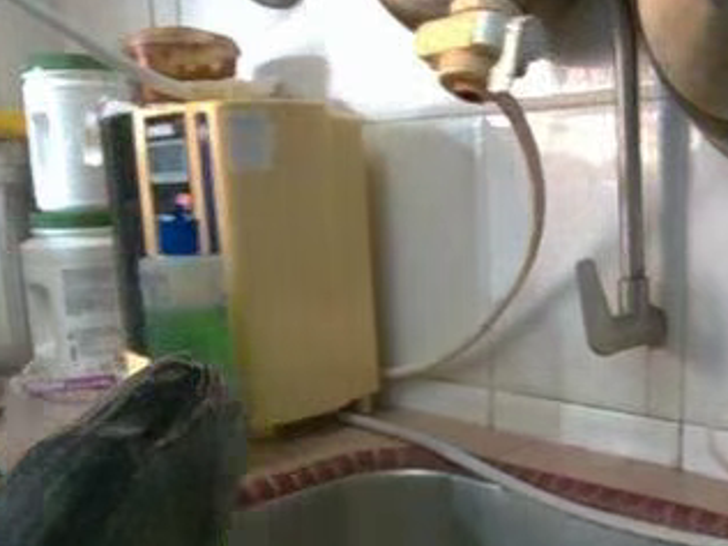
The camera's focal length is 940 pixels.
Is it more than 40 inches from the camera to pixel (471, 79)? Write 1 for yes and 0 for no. 0
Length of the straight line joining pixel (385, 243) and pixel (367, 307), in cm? 7.0 centimeters
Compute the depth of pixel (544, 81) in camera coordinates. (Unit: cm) 73.6 centimeters
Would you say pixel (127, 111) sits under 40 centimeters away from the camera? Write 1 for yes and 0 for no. 0
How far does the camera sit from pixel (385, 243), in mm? 897 millimeters
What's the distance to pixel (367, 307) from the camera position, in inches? 34.1 inches
